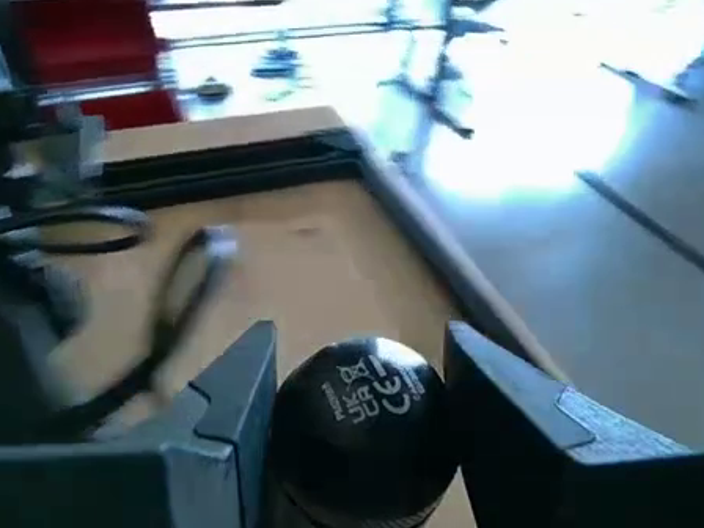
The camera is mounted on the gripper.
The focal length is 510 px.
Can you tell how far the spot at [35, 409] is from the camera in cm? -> Roughly 14.4cm from the viewpoint.
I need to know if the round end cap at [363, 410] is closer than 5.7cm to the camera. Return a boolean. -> false
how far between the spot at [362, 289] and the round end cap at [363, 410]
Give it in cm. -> approx 29.4cm
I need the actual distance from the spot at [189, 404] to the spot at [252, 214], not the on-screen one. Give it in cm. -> Roughly 37.4cm.
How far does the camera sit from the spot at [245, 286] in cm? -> Roughly 37.0cm.
